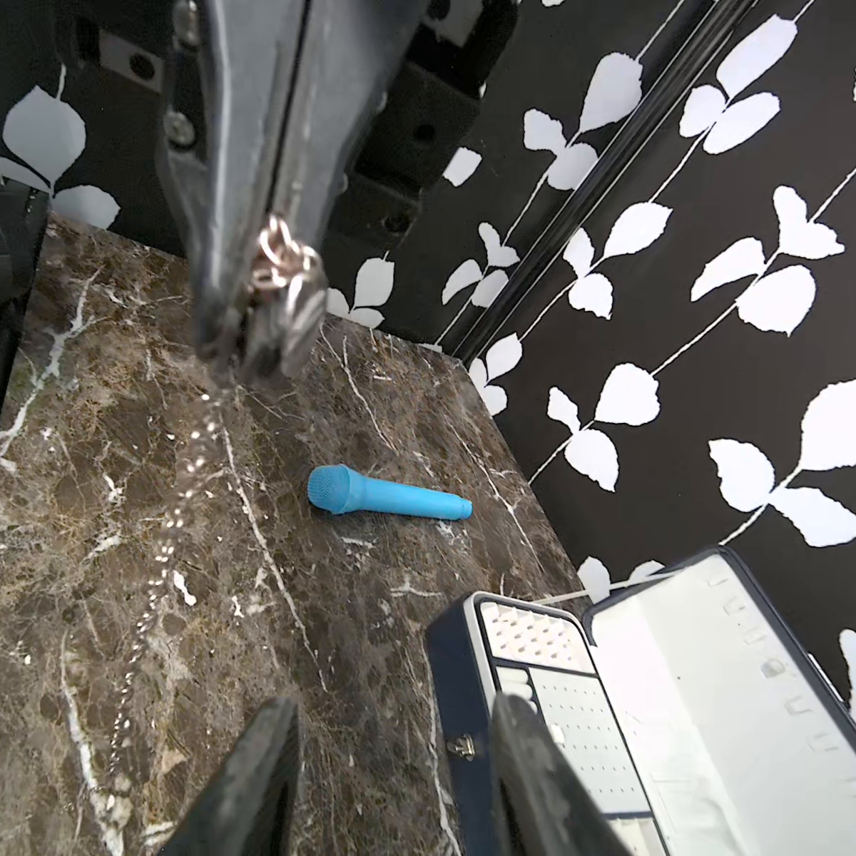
What is the remaining forward travel for the fingers to reach the open box at (446, 690)? (Unit: centimetres) A rough figure will do. Number only. -> 23
how far to the blue microphone at (389, 501) from the fingertips
(Unit: centimetres) A rough figure will do. Number only. -> 43
Which direction and how far sideways to align the fingertips with the open box at (446, 690)? (Unit: centimetres) A rough figure will do. -> right 5
